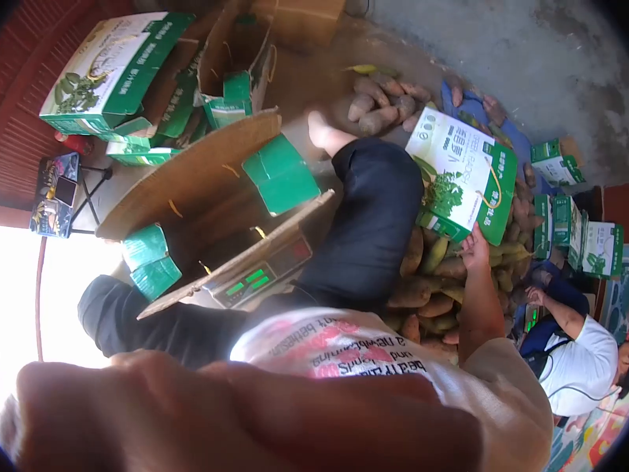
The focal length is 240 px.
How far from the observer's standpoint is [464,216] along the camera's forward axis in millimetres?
534

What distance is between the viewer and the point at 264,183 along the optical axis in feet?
1.291

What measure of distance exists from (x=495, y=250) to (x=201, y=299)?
105.7cm

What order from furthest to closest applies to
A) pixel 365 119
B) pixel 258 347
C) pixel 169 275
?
pixel 365 119 → pixel 169 275 → pixel 258 347

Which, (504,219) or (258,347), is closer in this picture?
(258,347)

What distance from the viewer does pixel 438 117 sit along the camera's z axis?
0.620 metres

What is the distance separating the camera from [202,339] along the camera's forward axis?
38.4 centimetres

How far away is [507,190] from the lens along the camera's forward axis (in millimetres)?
514

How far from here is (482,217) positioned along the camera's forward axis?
0.518 meters

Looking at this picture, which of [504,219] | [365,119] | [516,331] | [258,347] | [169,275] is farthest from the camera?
[516,331]

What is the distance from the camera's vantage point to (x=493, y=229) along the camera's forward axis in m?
0.504

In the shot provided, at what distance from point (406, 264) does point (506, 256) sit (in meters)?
0.485

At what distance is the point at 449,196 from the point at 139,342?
2.418ft

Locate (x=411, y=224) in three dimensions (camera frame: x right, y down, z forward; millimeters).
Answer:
(181, -22, 428)

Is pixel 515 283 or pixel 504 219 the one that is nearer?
pixel 504 219

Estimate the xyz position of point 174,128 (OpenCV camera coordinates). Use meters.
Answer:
(-0.348, -0.270, 0.490)

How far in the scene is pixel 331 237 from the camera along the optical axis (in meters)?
0.487

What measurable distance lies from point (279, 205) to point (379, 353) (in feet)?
0.899

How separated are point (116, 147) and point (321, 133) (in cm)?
65.0

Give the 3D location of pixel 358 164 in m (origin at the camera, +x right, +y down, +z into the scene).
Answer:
(0.087, -0.139, 0.453)

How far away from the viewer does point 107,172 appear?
2.017 ft

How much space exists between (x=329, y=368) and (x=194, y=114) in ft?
2.176
